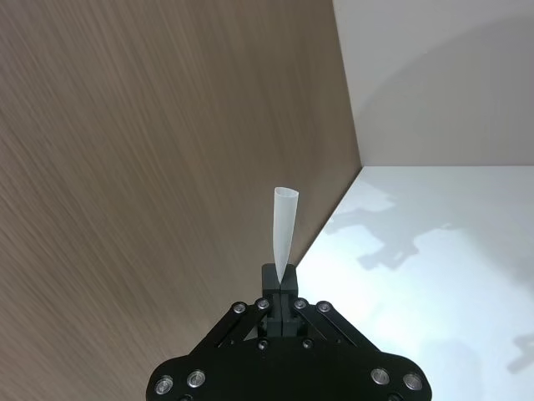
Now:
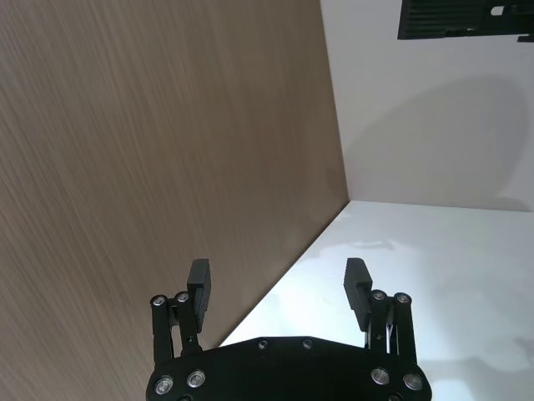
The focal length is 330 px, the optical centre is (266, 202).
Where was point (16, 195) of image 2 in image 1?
[17, 207]
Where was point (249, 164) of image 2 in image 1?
[263, 141]
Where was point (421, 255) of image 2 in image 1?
[449, 221]
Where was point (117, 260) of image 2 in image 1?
[138, 264]
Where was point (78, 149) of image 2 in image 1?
[80, 145]
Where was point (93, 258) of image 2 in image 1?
[113, 266]
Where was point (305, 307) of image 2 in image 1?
[335, 287]
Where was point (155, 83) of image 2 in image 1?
[157, 56]
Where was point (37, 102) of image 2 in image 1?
[24, 92]
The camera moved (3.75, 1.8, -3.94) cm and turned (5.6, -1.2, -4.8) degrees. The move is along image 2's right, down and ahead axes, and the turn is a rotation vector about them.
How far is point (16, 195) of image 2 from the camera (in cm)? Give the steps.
Same point in image 1: (17, 207)
Lens distortion: small
Corrected for the turn = (17, 207) rotated by (-5.6, 1.2, 4.8) degrees = (26, 219)
Shift in y = 219 - 195 = 24 px
Pixels from centre = 219 - 202 = 17 px
Depth = (focal length · move down - pixels from centre · move ahead) / shift = (330 · 1.8 - 17 · (-3.94)) / 24 = (594 - (-66.98)) / 24 = 660.98 / 24 = 27.5 cm
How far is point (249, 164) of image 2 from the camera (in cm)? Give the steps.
Same point in image 1: (263, 141)
Lens distortion: small
Corrected for the turn = (263, 141) rotated by (-5.6, 1.2, 4.8) degrees = (274, 174)
Shift in x = 274 - 249 = 25 px
Pixels from centre = 274 - 266 = 8 px
Depth = (focal length · move right - pixels from centre · move ahead) / shift = (330 · 3.75 - 8 · (-3.94)) / 25 = (1237.5 - (-31.52)) / 25 = 1269.02 / 25 = 50.8 cm
